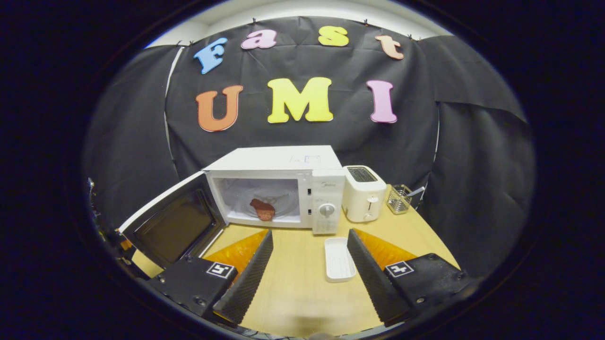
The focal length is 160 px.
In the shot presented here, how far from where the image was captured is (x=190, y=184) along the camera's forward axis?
326 mm

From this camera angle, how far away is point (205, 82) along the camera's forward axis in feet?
2.12

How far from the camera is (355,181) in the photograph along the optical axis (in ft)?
1.62

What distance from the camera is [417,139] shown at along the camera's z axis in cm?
75.6

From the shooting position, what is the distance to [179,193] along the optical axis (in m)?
0.28

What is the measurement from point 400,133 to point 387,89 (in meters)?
0.32

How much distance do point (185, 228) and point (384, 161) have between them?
1019mm

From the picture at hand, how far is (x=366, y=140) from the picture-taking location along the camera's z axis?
2.621 feet

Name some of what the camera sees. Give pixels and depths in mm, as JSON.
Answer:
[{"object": "microwave", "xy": [279, 189], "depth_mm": 662}]

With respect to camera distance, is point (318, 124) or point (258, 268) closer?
point (258, 268)

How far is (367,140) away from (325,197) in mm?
593

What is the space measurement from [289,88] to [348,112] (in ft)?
1.20

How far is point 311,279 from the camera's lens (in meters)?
0.29

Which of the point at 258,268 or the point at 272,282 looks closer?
the point at 258,268

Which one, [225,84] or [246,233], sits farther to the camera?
[225,84]

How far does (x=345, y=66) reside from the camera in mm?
650

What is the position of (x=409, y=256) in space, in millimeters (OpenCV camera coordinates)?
(77, 69, 74)

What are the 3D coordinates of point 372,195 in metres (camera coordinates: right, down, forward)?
(0.223, 0.081, 0.453)
